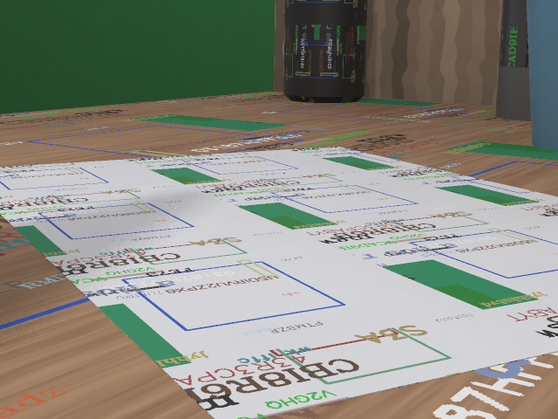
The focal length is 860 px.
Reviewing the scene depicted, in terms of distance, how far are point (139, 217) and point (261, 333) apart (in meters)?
0.125

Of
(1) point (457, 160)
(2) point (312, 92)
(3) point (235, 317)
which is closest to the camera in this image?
(3) point (235, 317)

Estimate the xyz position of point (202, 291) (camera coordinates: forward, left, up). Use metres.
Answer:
(0.221, 0.019, -0.021)

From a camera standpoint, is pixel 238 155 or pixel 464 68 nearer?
pixel 238 155

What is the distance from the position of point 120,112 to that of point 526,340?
542mm

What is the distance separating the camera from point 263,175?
0.398m

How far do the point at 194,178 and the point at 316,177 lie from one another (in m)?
0.055

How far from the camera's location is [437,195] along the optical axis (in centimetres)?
35.5

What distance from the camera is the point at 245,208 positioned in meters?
0.324

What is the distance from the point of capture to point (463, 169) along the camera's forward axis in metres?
0.422

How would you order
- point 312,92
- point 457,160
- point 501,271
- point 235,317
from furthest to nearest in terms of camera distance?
point 312,92
point 457,160
point 501,271
point 235,317

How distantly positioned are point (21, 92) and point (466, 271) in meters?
3.946

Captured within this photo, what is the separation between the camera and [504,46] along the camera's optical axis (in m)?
0.670

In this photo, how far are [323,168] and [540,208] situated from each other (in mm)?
119

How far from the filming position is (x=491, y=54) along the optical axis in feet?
2.680

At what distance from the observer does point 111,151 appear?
1.540 feet

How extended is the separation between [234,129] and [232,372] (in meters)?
0.419

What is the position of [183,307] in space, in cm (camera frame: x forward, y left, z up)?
(20.7, 2.3, -2.4)

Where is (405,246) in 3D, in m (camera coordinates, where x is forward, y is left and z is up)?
(0.269, -0.040, -0.012)

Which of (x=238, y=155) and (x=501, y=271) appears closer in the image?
(x=501, y=271)

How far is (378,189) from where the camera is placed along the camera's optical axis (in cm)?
36.5

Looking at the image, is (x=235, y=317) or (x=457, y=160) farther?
(x=457, y=160)

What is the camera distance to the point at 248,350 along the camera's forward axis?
0.180 m
